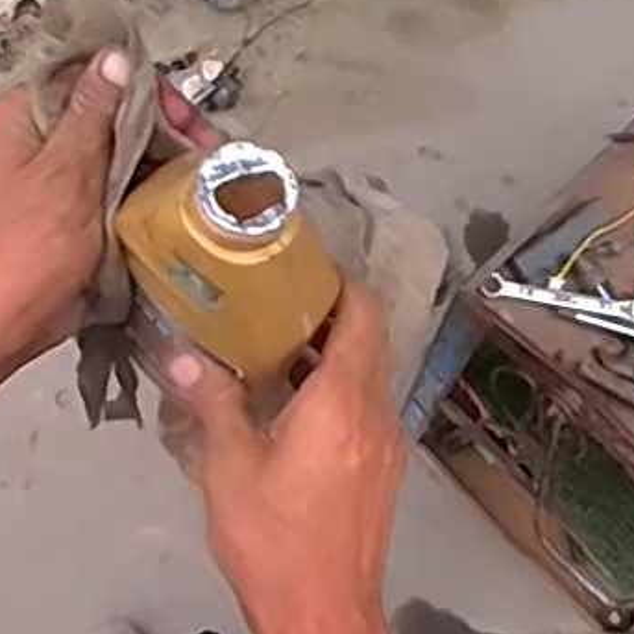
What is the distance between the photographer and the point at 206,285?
1.272 feet

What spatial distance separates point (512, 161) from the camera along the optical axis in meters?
1.585

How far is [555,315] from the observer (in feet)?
2.703

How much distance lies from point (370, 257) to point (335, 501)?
184 millimetres

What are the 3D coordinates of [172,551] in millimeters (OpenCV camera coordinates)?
(-199, 326, 1502)

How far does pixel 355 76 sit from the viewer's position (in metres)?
1.653

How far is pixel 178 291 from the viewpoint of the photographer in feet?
1.312

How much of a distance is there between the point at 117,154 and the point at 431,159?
1.227 m

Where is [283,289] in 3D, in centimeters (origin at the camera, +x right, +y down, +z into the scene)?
(-1.2, -1.1, 38.7)

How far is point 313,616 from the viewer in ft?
1.293

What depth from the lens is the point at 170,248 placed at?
389mm

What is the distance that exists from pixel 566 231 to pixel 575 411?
5.76 inches

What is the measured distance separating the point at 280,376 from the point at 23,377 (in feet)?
3.614

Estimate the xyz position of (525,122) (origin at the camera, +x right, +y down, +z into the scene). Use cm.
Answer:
(32.4, -30.1, 156.3)

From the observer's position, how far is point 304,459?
0.410 meters

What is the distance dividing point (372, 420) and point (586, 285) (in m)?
0.454

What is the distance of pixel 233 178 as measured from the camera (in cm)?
36.0
